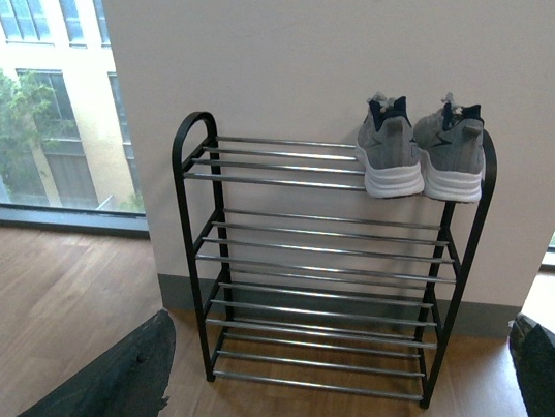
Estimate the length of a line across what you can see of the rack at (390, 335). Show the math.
Real size ≈ 48.6 cm
Edge pixels: (185, 250), (468, 271)
Size in pixels = √((468 - 185)² + (271 - 250)²) = 284 px
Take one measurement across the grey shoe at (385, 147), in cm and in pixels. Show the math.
Real size ≈ 13.9 cm
Edge pixels: (373, 98), (398, 196)
Size in pixels = √((398 - 373)² + (196 - 98)²) = 101 px
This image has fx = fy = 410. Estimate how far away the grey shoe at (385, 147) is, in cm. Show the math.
Depth = focal length · real size / size in pixels = 410 · 13.9 / 101 = 56.4 cm
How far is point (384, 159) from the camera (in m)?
0.566
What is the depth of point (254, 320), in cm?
101.3
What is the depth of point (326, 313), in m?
0.951
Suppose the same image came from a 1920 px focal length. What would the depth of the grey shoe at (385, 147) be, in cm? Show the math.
Depth = focal length · real size / size in pixels = 1920 · 13.9 / 101 = 264.2 cm
